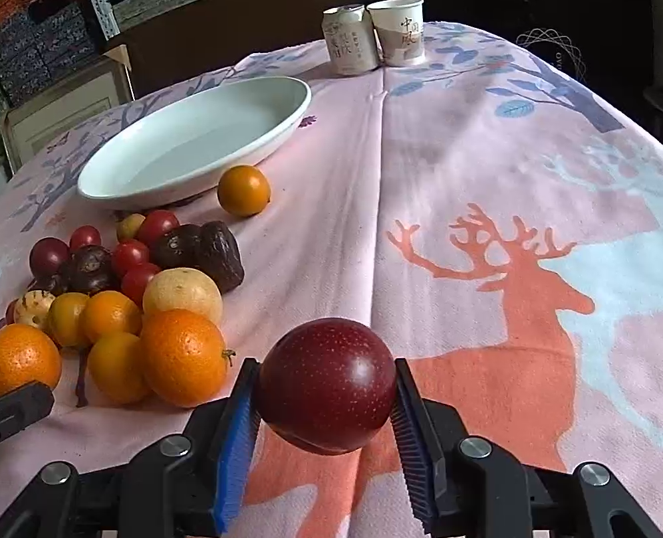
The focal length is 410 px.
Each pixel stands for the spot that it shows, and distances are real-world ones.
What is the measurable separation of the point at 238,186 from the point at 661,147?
0.32 meters

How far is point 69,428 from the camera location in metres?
0.18

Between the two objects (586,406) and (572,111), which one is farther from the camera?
(572,111)

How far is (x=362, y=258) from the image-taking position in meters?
0.23

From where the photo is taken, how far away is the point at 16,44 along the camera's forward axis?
1076 mm

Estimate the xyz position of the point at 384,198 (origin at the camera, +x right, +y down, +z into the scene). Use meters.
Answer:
(0.035, -0.047, 0.267)

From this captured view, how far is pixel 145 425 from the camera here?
0.572ft

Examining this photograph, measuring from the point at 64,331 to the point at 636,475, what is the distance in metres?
0.30

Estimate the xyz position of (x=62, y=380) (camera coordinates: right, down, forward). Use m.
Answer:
(-0.169, 0.071, 0.212)

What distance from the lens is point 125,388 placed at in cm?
17.5

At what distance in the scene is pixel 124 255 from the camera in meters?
0.25

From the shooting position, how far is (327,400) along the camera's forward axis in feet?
0.32

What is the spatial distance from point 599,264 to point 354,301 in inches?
5.29

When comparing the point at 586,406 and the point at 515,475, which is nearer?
the point at 515,475

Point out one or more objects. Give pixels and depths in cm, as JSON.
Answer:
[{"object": "dark red plum", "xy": [326, 386], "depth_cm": 9.9}]

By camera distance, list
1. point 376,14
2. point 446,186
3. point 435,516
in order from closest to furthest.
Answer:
point 435,516 → point 446,186 → point 376,14

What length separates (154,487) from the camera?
6.3cm

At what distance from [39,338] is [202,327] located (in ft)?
0.28
